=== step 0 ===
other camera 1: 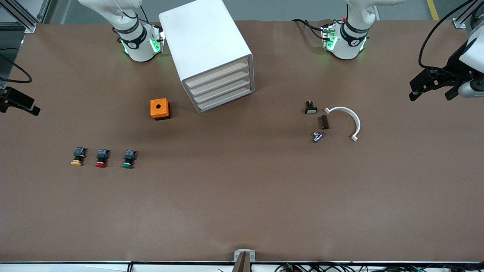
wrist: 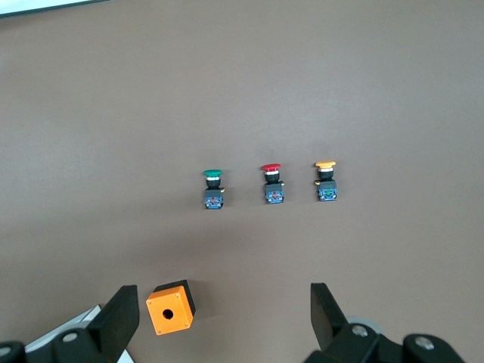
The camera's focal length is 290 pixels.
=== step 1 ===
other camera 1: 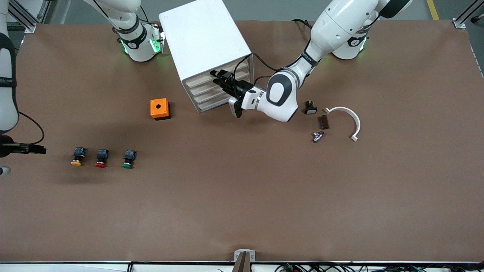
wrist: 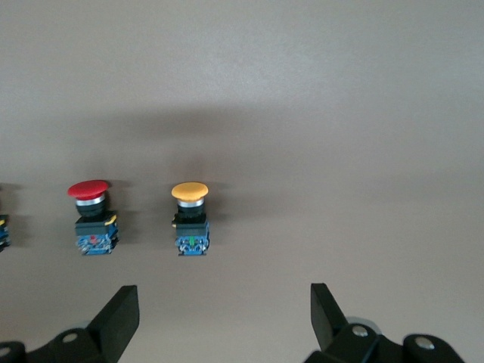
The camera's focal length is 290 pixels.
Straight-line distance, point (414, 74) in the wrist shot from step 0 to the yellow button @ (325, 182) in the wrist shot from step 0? The distance is about 279mm.
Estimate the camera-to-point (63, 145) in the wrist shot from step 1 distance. It's about 313mm away.
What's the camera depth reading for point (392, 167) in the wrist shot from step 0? Depth: 598mm.
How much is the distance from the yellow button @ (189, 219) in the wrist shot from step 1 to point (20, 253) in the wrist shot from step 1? Approximately 212mm.
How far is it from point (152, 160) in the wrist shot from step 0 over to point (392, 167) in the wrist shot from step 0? 498mm
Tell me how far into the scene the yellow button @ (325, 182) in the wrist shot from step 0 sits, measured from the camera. 580mm from the camera.
